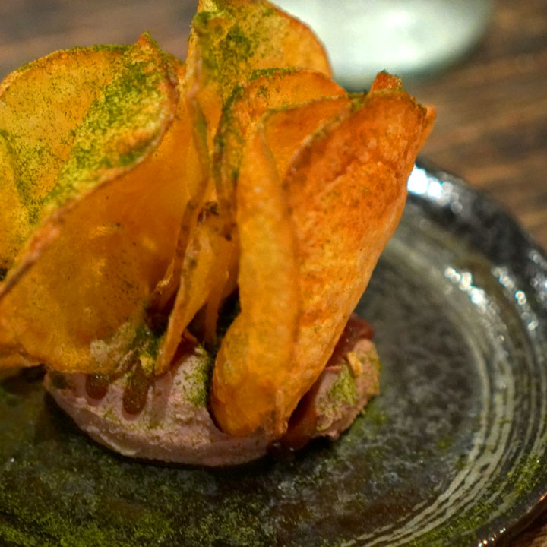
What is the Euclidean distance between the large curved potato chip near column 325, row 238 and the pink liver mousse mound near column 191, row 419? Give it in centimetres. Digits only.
4.2
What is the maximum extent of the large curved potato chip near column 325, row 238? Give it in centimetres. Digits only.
6.3
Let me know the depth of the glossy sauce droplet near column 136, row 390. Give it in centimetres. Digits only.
20.9
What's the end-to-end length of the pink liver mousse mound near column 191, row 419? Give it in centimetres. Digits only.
5.6
